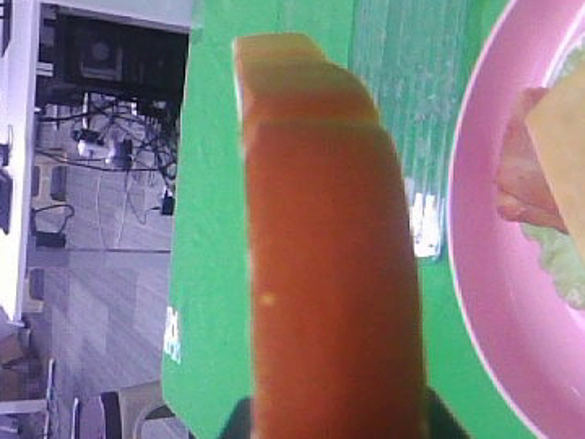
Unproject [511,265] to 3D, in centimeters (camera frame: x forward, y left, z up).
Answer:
(35.0, -9.5, -2.0)

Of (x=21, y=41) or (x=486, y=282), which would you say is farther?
(x=21, y=41)

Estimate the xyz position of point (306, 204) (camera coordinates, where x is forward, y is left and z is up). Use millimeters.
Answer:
(84, -1, 2)

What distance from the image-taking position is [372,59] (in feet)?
1.618

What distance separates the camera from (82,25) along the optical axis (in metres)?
2.763

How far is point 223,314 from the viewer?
69.5cm

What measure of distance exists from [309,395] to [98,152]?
12.613 ft

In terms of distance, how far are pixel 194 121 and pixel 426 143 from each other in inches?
15.74

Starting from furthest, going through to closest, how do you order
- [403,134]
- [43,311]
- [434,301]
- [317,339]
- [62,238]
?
[43,311] → [62,238] → [403,134] → [434,301] → [317,339]

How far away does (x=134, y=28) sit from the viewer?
283.1cm

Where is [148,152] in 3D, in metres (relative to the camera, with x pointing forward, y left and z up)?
(3.528, 0.617, 0.289)

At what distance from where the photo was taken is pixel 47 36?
279.3 centimetres

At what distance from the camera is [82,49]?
9.117 ft

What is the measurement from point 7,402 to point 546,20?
5.492m

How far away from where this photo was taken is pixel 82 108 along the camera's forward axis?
3.801m

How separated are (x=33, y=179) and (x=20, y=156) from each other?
0.075 metres

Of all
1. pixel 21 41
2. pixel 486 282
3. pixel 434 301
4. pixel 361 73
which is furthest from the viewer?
pixel 21 41

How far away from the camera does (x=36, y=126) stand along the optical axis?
78.23 inches

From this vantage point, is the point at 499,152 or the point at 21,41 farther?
the point at 21,41

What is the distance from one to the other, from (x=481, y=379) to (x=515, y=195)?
0.105 m

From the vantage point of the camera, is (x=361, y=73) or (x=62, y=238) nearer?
(x=361, y=73)

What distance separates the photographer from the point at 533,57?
0.345 meters

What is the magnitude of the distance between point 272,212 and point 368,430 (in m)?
0.024
